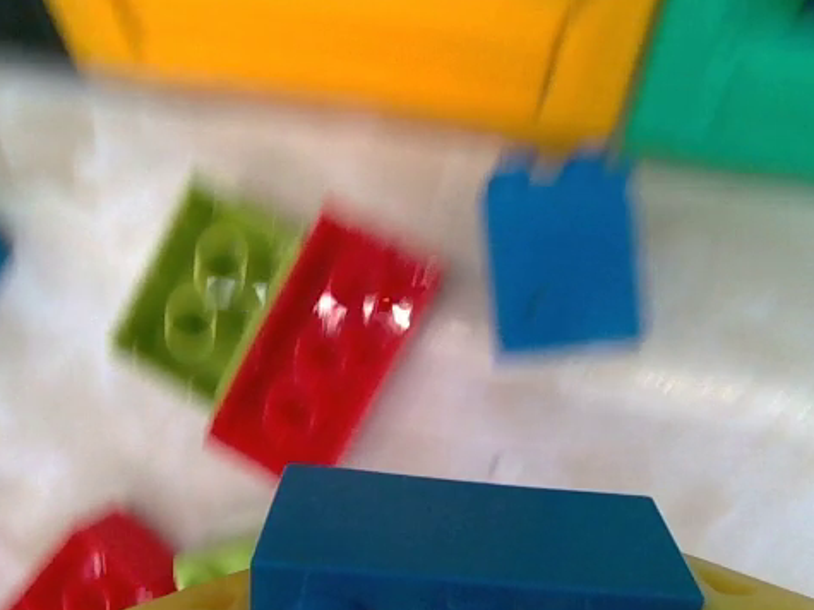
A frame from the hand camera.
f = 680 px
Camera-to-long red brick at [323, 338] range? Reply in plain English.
From where the picture was taken, the long red brick at [323, 338] is about 159 mm away.
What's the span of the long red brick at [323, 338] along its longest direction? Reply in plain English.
The physical length of the long red brick at [323, 338] comes to roughly 62 mm.
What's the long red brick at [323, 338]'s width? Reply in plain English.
A gripper closing on the long red brick at [323, 338] needs an opening of about 32 mm.
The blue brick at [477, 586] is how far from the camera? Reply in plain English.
From the viewpoint of this photo, the blue brick at [477, 586] is 69 mm away.
